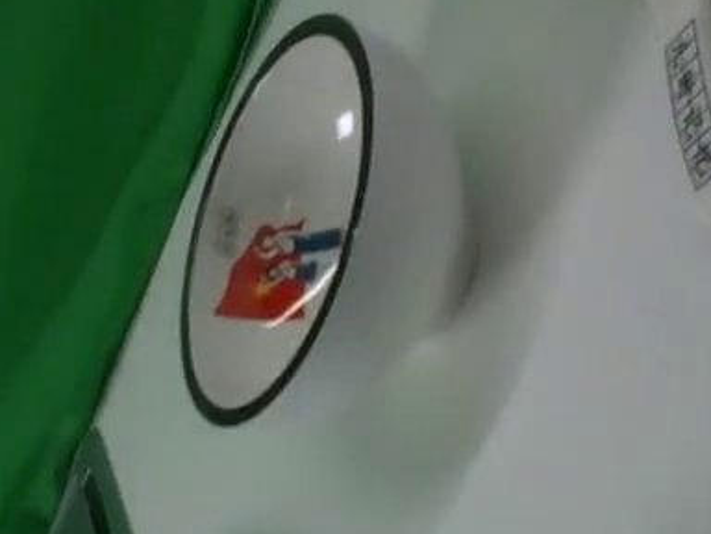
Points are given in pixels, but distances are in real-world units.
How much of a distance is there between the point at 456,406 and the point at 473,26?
0.12 metres

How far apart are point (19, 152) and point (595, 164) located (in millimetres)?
305

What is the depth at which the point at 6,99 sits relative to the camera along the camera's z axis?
64.4 centimetres

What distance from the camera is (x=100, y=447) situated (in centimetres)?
69.4

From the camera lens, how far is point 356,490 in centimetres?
48.2

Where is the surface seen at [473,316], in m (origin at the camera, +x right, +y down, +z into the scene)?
(0.031, 0.013, 0.449)

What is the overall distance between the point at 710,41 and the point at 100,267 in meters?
0.36

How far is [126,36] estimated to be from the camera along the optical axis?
0.65 meters

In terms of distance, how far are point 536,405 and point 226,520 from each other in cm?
18.0

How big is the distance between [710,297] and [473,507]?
94mm

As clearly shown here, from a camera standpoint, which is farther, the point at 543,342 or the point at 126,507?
the point at 126,507

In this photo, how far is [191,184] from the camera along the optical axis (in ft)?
2.21

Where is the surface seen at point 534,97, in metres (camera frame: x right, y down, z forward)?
(0.047, -0.045, 0.453)

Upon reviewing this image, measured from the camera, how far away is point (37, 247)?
2.212 ft

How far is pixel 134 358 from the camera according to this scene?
691mm

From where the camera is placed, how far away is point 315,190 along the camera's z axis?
49.2cm

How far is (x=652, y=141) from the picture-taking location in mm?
397

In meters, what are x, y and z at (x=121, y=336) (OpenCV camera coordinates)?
(-0.098, 0.029, 0.697)

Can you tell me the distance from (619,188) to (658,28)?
3.8cm
